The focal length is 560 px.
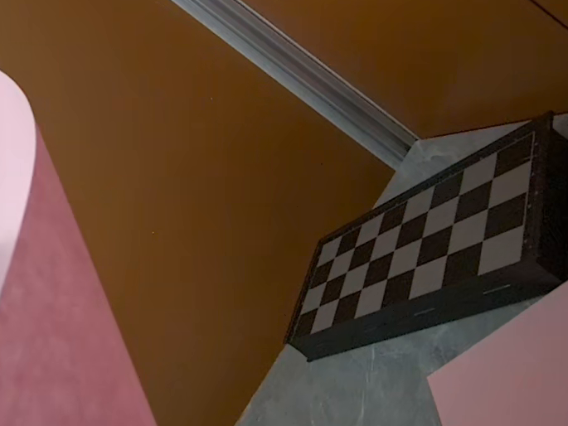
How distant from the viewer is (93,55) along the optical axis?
768 mm

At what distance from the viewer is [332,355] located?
70.7 centimetres

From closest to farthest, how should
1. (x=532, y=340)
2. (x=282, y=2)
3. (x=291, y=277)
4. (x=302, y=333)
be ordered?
(x=532, y=340) < (x=302, y=333) < (x=282, y=2) < (x=291, y=277)

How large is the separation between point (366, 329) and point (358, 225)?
150 mm

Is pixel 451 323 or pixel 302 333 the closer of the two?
pixel 451 323

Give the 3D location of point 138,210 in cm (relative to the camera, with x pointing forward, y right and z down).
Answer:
(79.3, -20.8, -0.4)

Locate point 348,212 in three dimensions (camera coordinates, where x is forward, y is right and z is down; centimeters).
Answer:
(90.5, 8.3, -0.3)

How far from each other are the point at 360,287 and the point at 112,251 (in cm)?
33.5

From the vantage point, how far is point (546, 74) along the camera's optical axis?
0.647m

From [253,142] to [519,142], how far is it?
0.354 m

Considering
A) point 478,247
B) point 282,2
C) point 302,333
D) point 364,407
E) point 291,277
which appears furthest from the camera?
point 291,277

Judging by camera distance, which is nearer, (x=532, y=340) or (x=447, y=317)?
(x=532, y=340)

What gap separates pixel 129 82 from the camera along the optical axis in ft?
2.585

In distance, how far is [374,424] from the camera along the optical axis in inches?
23.06

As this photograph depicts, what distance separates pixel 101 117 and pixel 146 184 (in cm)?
11.3

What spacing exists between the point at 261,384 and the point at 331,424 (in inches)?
7.20

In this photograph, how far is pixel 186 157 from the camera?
2.685 feet

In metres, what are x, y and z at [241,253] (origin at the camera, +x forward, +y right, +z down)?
(0.847, -0.067, 0.054)

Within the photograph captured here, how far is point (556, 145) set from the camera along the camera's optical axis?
1.909ft

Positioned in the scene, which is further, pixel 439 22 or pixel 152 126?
pixel 152 126

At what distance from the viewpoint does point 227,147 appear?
84.0 cm

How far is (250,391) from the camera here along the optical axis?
847 millimetres

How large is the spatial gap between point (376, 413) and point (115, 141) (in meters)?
0.458
